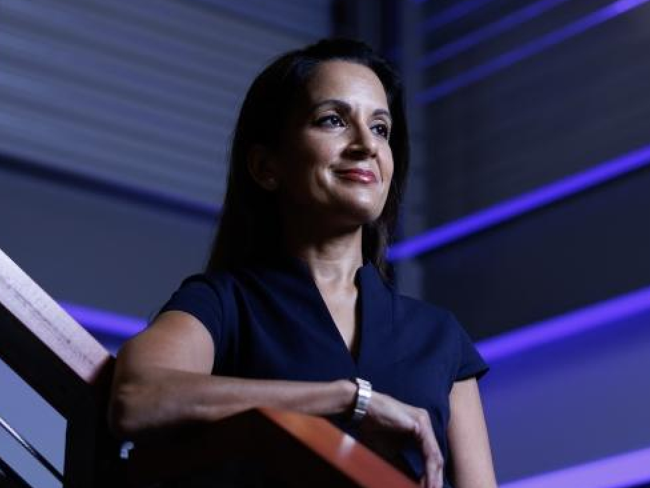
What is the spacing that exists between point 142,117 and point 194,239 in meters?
0.38

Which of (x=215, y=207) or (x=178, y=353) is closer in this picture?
(x=178, y=353)

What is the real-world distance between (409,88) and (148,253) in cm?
131

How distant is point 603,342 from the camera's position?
316 inches

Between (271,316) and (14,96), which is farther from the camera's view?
(14,96)

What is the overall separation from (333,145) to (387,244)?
33cm

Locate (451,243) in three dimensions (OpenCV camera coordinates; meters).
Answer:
(0.38, 0.00, 9.05)

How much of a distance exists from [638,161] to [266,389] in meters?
5.30

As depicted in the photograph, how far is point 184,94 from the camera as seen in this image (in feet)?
29.1

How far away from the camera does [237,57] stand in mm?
9188

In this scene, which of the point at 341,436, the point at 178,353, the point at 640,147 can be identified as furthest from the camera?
the point at 640,147

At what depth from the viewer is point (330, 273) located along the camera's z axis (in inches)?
147

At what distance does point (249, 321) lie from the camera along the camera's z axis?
3432mm

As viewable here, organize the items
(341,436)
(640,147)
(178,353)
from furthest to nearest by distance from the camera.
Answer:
(640,147) > (178,353) > (341,436)

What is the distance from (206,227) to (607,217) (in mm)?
1242

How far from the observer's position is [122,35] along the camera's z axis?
8680mm

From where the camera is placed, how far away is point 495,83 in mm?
9040

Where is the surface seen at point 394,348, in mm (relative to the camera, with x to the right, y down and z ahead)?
(81, 121, 3535)

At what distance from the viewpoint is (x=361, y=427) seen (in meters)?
2.90

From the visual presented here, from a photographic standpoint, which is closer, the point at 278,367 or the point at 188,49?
the point at 278,367

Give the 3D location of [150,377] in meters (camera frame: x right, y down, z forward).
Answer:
(-0.16, 0.12, 2.82)

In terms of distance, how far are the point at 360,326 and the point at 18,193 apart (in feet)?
14.8

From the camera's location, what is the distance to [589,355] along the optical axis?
807 cm
